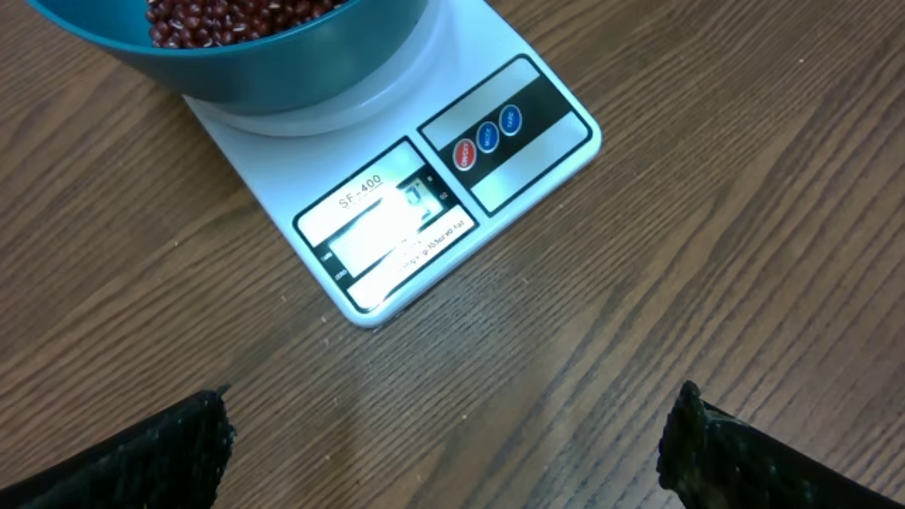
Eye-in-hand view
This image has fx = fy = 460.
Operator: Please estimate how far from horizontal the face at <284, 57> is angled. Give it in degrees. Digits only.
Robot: 73
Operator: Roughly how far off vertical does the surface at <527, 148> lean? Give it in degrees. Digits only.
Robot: 83
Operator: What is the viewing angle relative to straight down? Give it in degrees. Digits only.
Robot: 15
